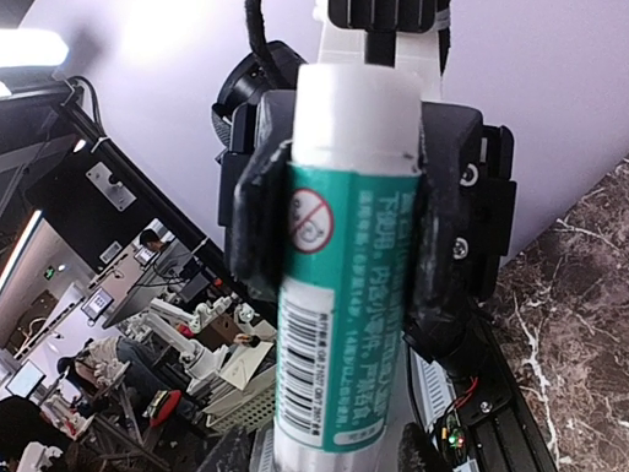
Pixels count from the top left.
Q1. What is the distance between the camera and the surface at 524,440?
A) 178 millimetres
B) 376 millimetres
C) 259 millimetres
A1. B

Q2. Say whether the surface at 327,157 is located less than 30 millimetres from the camera that shot this.
A) Yes
B) No
A2. B

Q3. Could you work out the distance between the surface at 53,286 and the surface at 305,454?
A) 23503 millimetres
B) 48782 millimetres
C) 5456 millimetres
D) 11324 millimetres
A3. C

Q4. Give an estimate of the distance between the surface at 516,282 and the surface at 346,461.
A) 1052 millimetres
B) 600 millimetres
A4. B

Q5. What's the range from the camera to the surface at 305,454?
A) 299 millimetres
B) 148 millimetres
C) 74 millimetres
A5. C

Q6. Am I right that the surface at 53,286 is closer to the camera than the surface at 346,461, or not?
A) Yes
B) No
A6. B

Q7. Measure the straight-line distance from the surface at 596,332 to the surface at 327,157.
A) 487 millimetres
B) 2002 millimetres
C) 240 millimetres
D) 987 millimetres
A7. A

Q8. I need to know which is nearer the camera, the surface at 596,332 or the surface at 516,282.
A) the surface at 596,332
B) the surface at 516,282
A8. A

